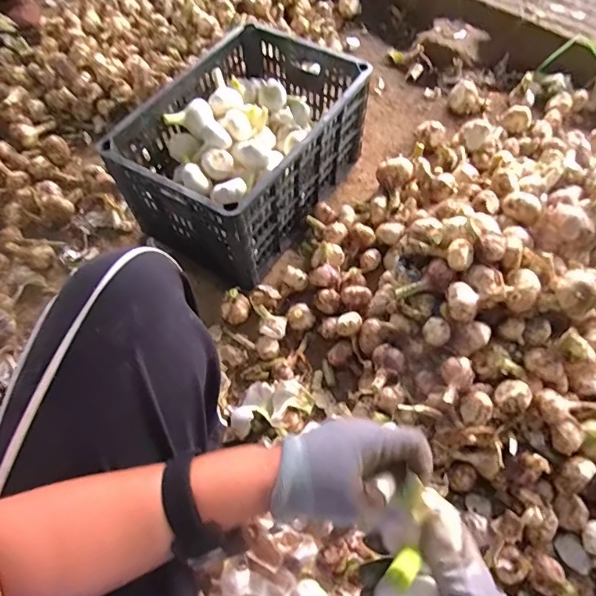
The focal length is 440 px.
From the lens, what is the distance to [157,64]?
3.463ft

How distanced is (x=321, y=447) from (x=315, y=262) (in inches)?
21.11

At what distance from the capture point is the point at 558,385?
692 millimetres

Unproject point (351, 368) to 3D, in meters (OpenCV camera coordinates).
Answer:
(0.093, 0.124, 0.768)

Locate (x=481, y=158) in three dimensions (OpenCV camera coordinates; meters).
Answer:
(0.404, -0.306, 0.963)

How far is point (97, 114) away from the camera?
1.07 meters

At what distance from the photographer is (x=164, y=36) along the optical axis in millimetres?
1117

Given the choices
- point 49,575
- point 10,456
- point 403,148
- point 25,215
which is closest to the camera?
point 49,575

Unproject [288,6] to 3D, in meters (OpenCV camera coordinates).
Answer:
(-0.027, -0.811, 1.217)

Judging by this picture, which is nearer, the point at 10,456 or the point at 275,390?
the point at 10,456

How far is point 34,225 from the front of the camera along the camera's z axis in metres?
0.96

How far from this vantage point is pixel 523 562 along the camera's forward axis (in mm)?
640

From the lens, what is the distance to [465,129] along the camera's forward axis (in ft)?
3.20

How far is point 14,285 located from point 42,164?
0.30 metres

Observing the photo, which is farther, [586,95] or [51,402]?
[586,95]

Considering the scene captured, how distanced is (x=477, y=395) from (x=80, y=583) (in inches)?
21.16

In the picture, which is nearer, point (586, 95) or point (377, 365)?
point (377, 365)

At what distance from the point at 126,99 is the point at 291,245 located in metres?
0.58

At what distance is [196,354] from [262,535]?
35.7 centimetres

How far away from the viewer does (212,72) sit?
2.850 feet

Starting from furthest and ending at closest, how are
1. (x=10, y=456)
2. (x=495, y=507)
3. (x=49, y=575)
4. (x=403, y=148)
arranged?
1. (x=403, y=148)
2. (x=495, y=507)
3. (x=10, y=456)
4. (x=49, y=575)

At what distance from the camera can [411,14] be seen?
1244 millimetres

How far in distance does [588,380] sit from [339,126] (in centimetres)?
61.5
